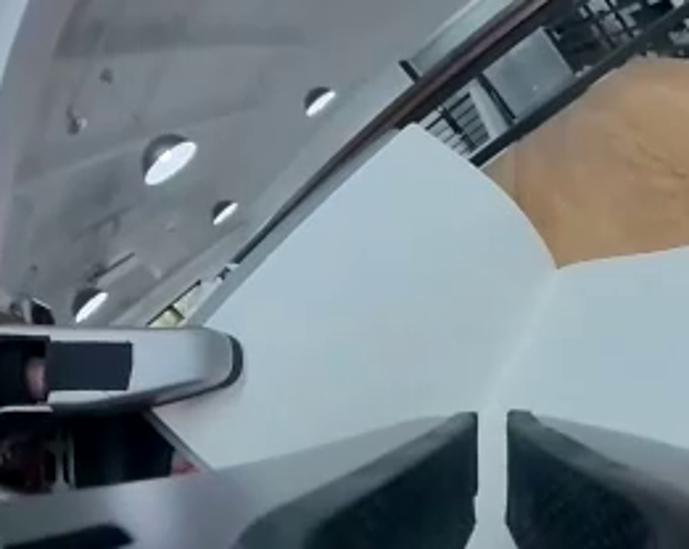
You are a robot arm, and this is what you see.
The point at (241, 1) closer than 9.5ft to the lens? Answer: no
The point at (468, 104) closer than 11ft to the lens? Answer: no
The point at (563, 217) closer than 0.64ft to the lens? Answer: no
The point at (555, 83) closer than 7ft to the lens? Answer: no
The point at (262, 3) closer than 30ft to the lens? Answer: yes
